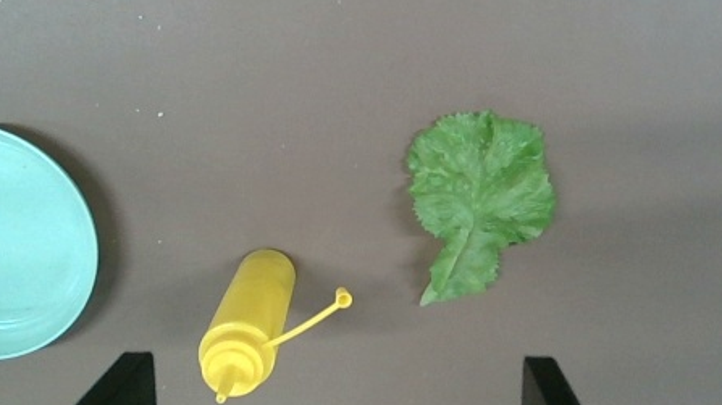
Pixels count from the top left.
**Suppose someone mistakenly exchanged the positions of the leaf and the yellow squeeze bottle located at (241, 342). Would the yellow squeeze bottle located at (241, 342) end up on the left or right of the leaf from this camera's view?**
right

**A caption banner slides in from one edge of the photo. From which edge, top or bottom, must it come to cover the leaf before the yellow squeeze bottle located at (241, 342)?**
top

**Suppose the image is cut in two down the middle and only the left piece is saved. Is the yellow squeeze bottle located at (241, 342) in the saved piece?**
yes

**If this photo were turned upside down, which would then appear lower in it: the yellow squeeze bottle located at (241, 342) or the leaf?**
the leaf

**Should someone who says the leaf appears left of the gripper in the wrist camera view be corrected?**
yes

